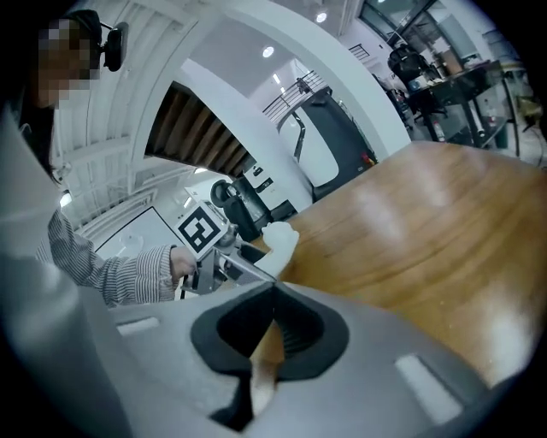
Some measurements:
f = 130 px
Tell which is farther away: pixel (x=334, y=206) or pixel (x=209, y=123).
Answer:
pixel (x=209, y=123)
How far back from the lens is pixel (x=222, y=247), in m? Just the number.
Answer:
0.187
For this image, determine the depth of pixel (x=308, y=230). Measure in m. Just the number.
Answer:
0.393
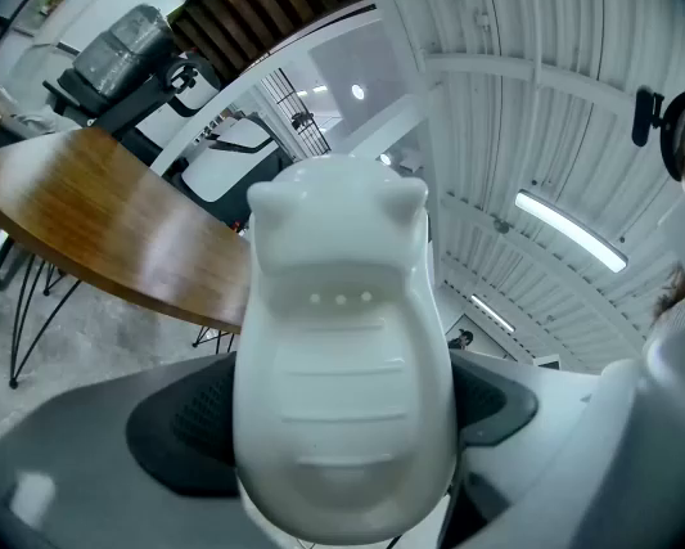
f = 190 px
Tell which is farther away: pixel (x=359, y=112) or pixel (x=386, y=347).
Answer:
pixel (x=359, y=112)
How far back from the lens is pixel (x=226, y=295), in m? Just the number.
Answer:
0.443
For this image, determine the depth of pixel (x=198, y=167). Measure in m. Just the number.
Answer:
1.198
